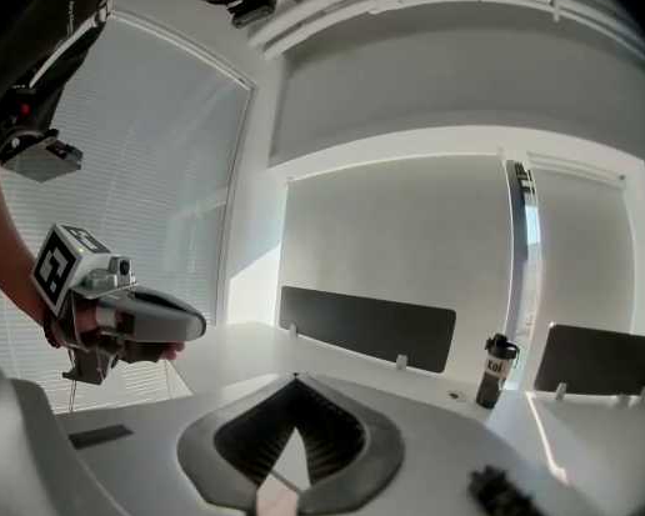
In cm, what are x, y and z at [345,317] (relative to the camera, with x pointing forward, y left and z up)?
(78.5, -10.2, -25.5)

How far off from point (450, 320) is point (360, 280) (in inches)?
18.24

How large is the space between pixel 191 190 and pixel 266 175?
0.510 metres

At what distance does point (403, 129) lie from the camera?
76.9cm

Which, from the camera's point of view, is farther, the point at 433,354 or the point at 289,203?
the point at 289,203

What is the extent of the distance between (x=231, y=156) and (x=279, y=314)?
3.052ft

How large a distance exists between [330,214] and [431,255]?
1.879 ft

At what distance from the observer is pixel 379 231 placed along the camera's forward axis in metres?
0.941

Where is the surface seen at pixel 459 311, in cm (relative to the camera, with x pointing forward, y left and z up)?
(72.6, -60.4, -21.9)

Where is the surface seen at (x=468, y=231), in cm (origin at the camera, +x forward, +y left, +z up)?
(74.9, -64.6, 12.7)

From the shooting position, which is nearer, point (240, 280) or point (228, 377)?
point (228, 377)

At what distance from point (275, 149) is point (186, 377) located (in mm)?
1321

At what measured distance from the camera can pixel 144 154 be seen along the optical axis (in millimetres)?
565

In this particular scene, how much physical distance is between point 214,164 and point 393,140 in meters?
0.902

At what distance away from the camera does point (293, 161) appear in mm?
1081

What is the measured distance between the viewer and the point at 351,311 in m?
0.773

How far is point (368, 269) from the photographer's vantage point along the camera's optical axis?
94.8cm

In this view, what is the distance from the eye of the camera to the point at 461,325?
2.328 ft

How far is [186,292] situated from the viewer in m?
0.758

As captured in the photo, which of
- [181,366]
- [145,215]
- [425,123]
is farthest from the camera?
[425,123]

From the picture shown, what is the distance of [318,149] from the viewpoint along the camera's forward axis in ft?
3.213

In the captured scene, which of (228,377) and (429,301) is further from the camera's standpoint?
(429,301)

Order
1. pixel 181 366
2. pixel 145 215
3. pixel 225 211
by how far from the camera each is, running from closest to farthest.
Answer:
pixel 181 366
pixel 145 215
pixel 225 211
